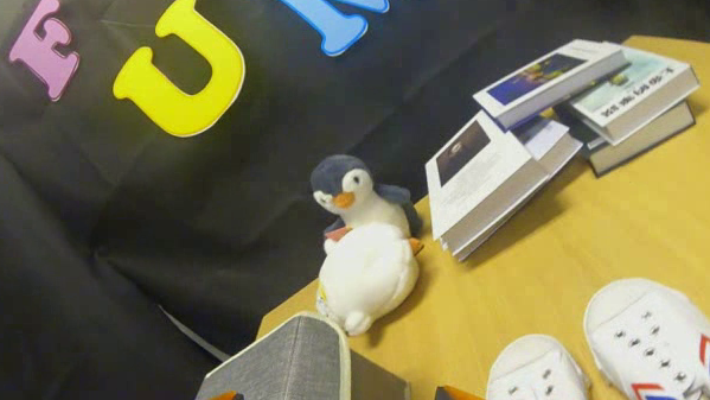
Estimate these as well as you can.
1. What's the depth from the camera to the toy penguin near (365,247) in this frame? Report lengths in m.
0.550 m.
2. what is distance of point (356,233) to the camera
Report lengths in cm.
57.7 cm.
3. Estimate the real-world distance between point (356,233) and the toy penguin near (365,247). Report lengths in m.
0.037 m.
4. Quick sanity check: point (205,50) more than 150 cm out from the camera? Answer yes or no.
No.
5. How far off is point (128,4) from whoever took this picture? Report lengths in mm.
722 mm.
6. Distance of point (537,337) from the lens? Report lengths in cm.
28.0 cm.
